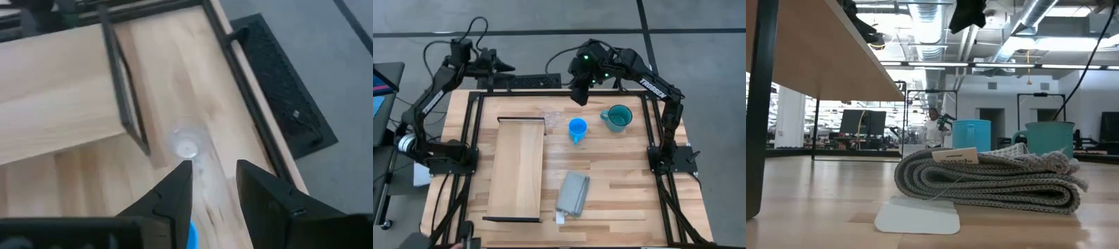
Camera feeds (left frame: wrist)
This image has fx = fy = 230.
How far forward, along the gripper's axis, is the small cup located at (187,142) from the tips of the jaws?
32.5 centimetres
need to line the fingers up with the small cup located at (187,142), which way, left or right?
left
